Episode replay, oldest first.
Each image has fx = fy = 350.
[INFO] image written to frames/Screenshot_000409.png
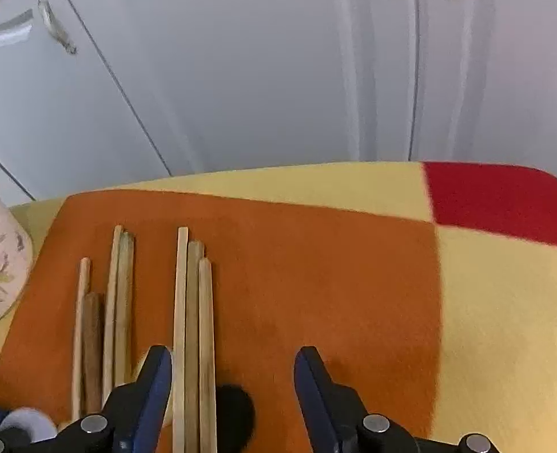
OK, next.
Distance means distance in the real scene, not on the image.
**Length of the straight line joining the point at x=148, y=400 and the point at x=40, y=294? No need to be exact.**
17 cm

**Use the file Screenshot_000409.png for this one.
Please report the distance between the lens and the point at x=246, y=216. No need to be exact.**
20 cm

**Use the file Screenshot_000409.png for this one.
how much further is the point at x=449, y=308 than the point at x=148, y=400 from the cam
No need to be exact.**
7 cm

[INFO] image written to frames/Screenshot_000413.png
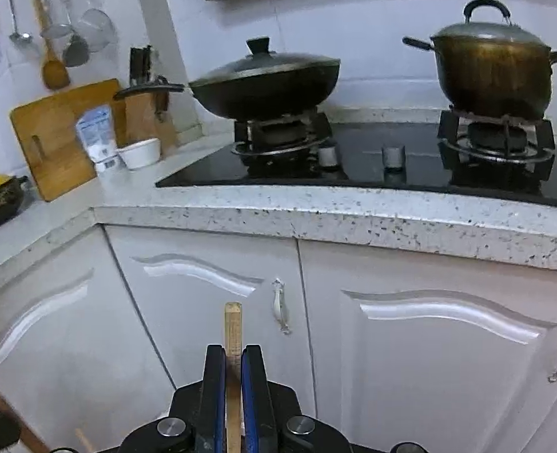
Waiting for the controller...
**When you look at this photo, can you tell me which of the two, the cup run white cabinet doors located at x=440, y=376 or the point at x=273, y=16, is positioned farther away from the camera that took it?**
The point at x=273, y=16

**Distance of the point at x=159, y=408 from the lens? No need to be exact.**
87 cm

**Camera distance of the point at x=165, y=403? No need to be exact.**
89 cm

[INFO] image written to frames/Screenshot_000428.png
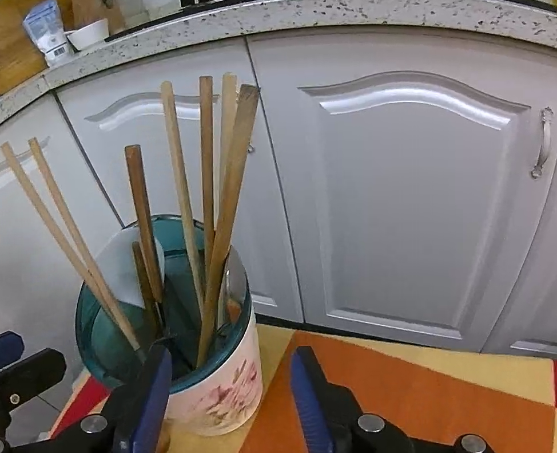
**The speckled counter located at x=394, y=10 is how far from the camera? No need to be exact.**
33 cm

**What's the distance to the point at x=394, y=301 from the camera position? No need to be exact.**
69 cm

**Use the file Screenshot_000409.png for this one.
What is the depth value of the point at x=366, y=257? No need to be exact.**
17 cm

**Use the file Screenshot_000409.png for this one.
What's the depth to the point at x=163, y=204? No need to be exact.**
22 cm

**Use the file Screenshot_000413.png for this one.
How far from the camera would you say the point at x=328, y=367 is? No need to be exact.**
57 cm

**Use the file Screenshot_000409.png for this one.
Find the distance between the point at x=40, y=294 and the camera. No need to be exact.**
20 cm

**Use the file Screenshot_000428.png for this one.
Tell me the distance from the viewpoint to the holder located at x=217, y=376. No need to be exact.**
18 cm

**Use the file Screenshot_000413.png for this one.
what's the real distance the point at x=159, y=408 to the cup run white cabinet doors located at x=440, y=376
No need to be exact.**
78 cm

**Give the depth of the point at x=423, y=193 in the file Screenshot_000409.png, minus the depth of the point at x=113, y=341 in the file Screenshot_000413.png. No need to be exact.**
-54 cm

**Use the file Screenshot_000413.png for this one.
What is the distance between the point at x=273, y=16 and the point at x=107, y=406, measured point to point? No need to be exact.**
113 cm

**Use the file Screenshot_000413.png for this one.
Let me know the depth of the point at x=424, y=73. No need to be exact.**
78 cm

